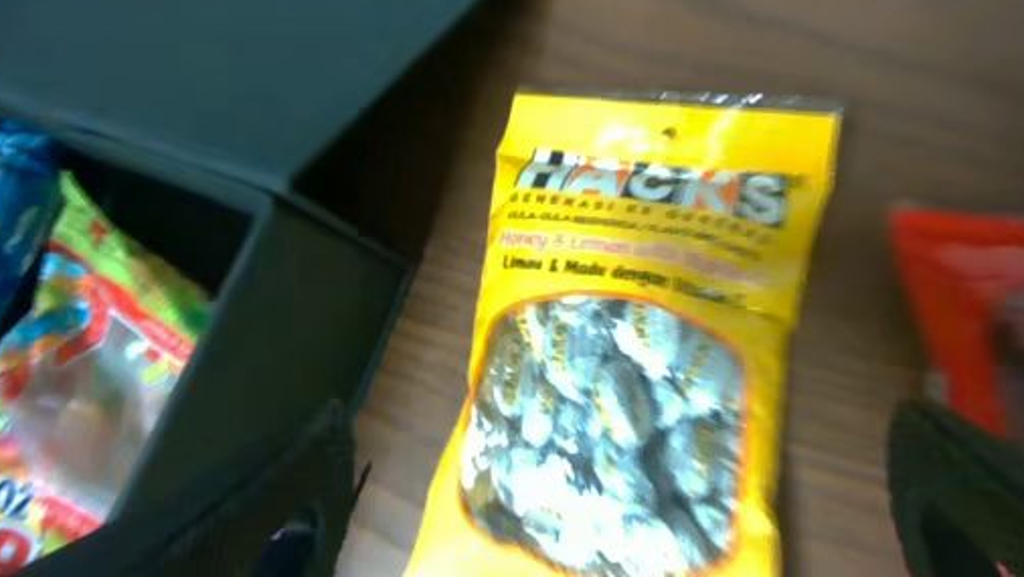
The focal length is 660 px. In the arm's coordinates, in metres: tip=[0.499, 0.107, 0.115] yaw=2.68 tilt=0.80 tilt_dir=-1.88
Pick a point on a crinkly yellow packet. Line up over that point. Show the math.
Crinkly yellow packet: at (610, 464)
Going straight down, the gripper lands at: (666, 454)
Offset right in the picture ~ -0.016 m
Offset up in the picture ~ -0.002 m
Picture right, in the arm's axes = (cos(yaw), sin(yaw)) = (cos(2.68), sin(2.68)) = (-0.895, 0.445)
Picture up, in the arm's axes = (-sin(yaw), cos(yaw)) = (-0.445, -0.895)
Move = offset right * picture right + offset up * picture up = -0.016 * (-0.895, 0.445) + (-0.002) * (-0.445, -0.895) = (0.015, -0.005) m
Target = tip + move = (0.499, 0.107) + (0.015, -0.005) = (0.514, 0.102) m
Length of the move = sqrt(0.015**2 + (-0.005)**2) = 0.016 m
Lined up already (within 0.02 m)? 0.016 < 0.02, so yes
